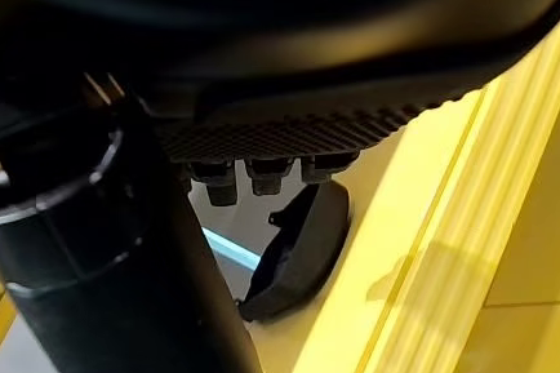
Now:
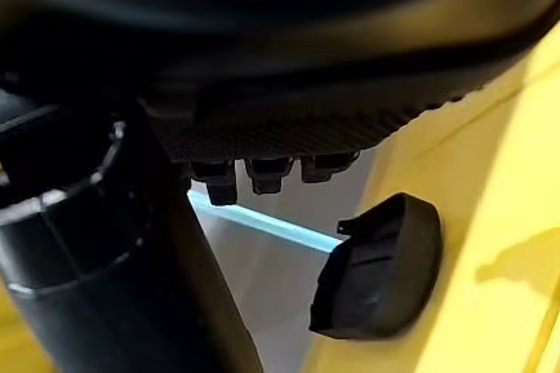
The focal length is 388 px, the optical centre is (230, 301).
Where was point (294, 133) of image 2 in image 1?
on the gripper
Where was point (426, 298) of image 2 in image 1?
[331, 268]
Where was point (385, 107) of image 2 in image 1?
on the gripper
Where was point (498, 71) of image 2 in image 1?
on the gripper
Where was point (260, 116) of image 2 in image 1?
on the gripper
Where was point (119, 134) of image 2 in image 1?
on the gripper
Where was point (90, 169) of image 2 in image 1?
on the gripper
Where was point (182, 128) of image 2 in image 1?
on the gripper
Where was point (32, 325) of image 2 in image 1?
on the gripper
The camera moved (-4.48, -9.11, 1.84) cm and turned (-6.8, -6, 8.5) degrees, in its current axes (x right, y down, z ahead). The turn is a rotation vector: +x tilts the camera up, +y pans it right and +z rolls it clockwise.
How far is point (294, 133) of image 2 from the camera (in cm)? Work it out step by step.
Same point in image 1: it moves with the camera, so can't triangulate
Depth ≈ 7.0 cm
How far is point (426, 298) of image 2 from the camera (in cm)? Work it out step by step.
Same point in image 1: (331, 268)
Lens distortion: small
Corrected for the turn = (331, 268) rotated by (6.8, 6, -8.5) degrees = (368, 201)
Disparity in y = 201 − 298 = -97 px
Pixels from centre = 201 − 301 = -100 px
Depth = (focal length × move down − pixels from centre × move ahead) ÷ disparity = (388 × (-9.11) − (-100) × 1.84) ÷ (-97) = (-3534.68 − (-184)) ÷ (-97) = -3350.68 ÷ (-97) = 34.5 cm
